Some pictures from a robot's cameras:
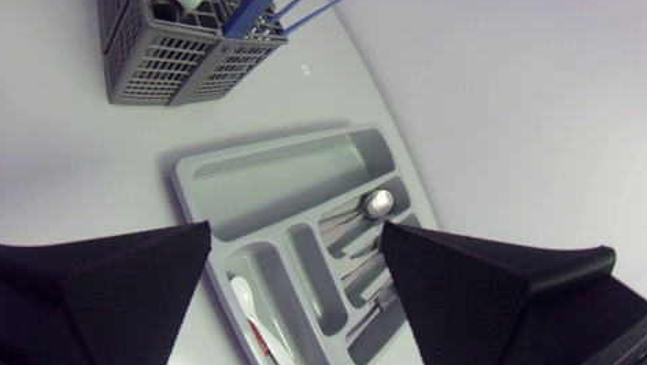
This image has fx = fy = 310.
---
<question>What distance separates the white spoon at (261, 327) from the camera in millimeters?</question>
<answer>Depth: 278 mm.</answer>
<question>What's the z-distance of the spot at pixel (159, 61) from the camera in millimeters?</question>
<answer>Close to 211 mm.</answer>
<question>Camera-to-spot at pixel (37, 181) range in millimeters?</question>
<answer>It's 169 mm away.</answer>
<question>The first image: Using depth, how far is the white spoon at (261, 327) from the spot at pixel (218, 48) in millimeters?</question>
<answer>Approximately 256 mm.</answer>
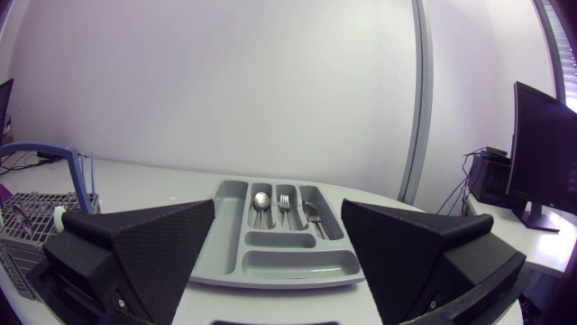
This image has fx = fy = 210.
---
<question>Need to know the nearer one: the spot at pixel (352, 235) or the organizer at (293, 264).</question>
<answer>The spot at pixel (352, 235) is closer to the camera.</answer>
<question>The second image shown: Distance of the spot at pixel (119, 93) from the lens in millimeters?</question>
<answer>681 mm or so.</answer>
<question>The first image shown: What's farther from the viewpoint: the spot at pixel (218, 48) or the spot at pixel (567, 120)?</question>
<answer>That's the spot at pixel (567, 120).</answer>
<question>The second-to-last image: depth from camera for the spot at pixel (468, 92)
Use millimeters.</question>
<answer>Somewhere near 617 mm.</answer>
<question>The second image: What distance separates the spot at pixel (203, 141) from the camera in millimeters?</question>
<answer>It's 769 mm away.</answer>
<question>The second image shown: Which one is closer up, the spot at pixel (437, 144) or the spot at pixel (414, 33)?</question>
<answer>That's the spot at pixel (414, 33).</answer>
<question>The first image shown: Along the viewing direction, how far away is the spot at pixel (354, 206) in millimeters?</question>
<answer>Its depth is about 465 mm.</answer>
